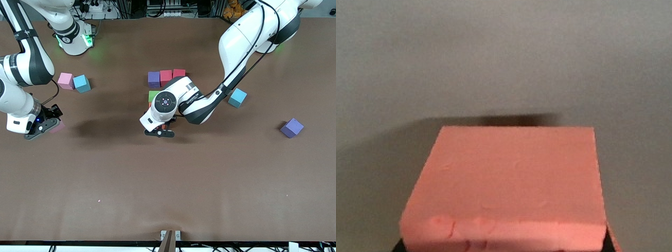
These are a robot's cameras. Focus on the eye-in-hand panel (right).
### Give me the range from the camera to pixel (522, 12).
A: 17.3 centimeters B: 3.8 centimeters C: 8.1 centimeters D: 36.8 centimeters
A

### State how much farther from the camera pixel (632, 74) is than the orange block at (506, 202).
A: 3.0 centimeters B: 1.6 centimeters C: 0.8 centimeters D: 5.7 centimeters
D

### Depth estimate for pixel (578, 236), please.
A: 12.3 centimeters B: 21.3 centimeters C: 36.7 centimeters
A

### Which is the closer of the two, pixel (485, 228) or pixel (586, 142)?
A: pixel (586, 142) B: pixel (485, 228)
B

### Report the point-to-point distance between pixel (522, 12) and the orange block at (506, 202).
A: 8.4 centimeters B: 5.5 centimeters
A

